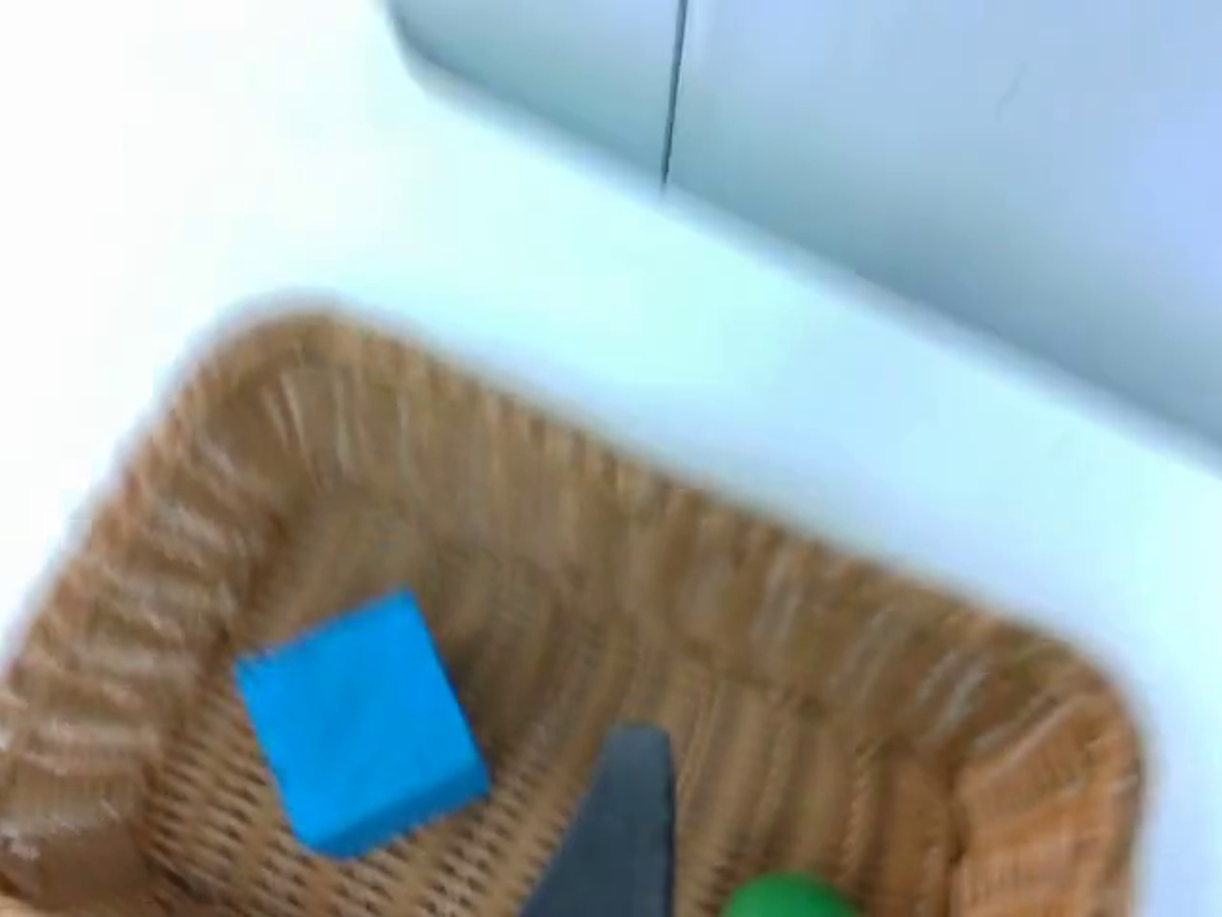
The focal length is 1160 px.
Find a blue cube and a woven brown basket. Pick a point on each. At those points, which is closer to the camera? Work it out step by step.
Blue cube: pixel (371, 753), depth ~ 29.4 cm
Woven brown basket: pixel (881, 736), depth ~ 35.4 cm
Depths: 29.4 < 35.4
Closer: blue cube
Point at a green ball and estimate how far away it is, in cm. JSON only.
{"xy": [760, 889], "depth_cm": 30.6}
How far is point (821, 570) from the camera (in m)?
0.316
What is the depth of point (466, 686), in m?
0.355
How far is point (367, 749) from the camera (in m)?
0.294
